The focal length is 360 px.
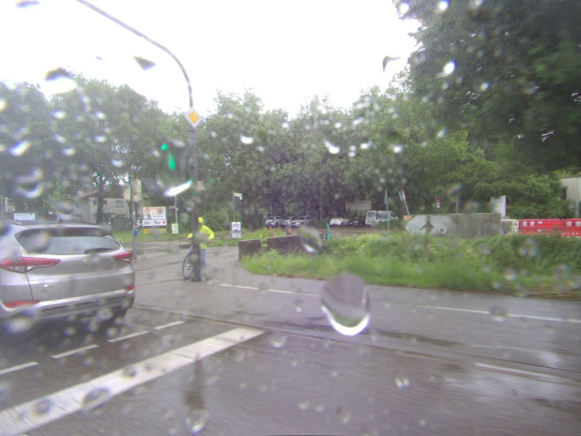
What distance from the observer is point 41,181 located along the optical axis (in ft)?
138

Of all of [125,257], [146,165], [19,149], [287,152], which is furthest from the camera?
[287,152]

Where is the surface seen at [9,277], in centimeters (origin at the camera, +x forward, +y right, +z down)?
(420, -322, 66)

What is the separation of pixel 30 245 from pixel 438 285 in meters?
6.98

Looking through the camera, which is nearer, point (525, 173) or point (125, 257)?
point (125, 257)

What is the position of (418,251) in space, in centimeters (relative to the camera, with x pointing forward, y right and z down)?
(1364, 498, 126)

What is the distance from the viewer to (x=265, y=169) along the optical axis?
159 feet

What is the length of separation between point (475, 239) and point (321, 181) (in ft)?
93.8

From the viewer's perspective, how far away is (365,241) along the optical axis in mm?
16946

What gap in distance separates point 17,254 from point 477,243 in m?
13.6

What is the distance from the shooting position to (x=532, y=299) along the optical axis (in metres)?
6.17

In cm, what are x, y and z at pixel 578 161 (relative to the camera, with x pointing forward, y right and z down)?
(726, 602, -113)

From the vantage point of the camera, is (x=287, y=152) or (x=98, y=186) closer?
(x=287, y=152)

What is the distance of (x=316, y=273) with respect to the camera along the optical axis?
362 inches

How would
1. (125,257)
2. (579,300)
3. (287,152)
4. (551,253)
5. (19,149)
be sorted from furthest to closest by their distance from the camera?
(287,152), (19,149), (551,253), (579,300), (125,257)

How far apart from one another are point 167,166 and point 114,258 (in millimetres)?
43910

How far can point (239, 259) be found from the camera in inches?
487

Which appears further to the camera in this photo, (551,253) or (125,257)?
(551,253)

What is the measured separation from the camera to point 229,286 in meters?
8.43

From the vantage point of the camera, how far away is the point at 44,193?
37965 mm

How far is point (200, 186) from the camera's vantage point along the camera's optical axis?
368 inches

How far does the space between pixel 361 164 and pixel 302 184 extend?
28.1 feet

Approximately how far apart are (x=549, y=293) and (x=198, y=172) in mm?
8017
